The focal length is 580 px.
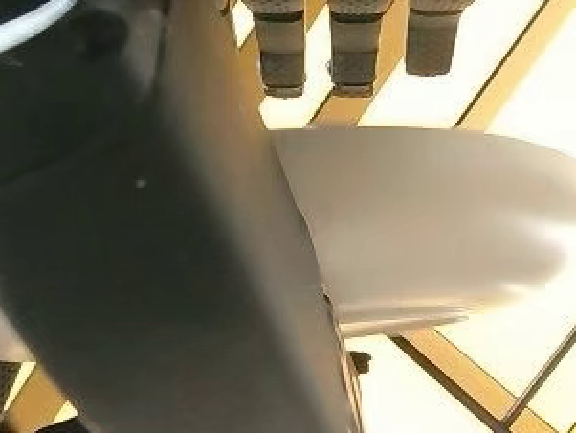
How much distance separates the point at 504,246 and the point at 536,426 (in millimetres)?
592

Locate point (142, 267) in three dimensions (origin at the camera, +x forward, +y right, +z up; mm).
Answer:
(61, -15, -5)

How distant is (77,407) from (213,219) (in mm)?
30

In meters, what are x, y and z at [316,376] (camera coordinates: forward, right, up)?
(0.081, 0.004, -0.022)

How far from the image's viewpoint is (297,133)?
0.101 meters

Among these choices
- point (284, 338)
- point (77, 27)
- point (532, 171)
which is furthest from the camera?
point (532, 171)

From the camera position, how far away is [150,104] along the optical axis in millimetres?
52

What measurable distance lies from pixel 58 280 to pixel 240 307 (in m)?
0.020

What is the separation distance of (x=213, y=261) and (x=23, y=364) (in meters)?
0.178

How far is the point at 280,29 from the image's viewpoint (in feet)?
0.447

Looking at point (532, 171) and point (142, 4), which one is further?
point (532, 171)

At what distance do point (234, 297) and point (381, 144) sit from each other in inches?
1.78

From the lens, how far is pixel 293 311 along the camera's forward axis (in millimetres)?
76

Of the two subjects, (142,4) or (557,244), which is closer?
(142,4)

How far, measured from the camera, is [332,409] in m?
0.087

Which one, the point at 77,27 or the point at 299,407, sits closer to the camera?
the point at 77,27

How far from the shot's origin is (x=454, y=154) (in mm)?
103

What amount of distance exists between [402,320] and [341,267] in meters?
0.022

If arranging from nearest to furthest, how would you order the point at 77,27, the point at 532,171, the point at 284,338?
1. the point at 77,27
2. the point at 284,338
3. the point at 532,171

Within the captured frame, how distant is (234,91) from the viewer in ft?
0.221

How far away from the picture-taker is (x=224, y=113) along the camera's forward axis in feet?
0.207

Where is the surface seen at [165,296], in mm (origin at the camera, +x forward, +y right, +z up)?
(63, -13, -8)

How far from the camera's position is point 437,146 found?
10.1 cm
